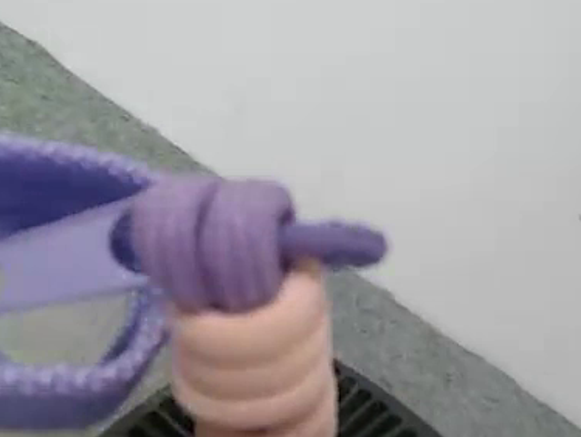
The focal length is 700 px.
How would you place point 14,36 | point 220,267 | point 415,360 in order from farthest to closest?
point 14,36
point 415,360
point 220,267

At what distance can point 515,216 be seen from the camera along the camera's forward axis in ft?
1.555

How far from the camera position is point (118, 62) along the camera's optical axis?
534mm

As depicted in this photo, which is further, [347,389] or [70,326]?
[70,326]

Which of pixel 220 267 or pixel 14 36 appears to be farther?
pixel 14 36

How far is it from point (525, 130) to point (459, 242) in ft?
0.302

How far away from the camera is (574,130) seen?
1.447ft

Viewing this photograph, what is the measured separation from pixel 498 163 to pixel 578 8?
0.355ft

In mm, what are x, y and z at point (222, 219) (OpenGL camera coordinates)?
(-7, 0, -75)

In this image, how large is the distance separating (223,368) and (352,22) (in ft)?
1.360

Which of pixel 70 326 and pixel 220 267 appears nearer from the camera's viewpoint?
pixel 220 267

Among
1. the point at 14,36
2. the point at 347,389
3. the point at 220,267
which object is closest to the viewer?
the point at 220,267

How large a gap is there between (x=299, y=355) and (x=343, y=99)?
41.6 centimetres

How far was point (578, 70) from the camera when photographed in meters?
0.428

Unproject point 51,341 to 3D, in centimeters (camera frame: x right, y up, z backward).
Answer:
(-11.0, -5.7, -33.1)

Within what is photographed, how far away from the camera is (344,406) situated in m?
0.106

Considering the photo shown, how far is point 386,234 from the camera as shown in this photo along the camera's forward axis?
0.509 m

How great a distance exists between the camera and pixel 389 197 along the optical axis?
1.638ft

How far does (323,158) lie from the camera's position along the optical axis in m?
0.506

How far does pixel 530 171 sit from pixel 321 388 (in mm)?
406

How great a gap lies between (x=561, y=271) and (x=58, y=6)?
1.358 feet

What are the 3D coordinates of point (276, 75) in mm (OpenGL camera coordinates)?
(-10, 101, -496)

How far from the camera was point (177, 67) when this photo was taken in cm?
51.9
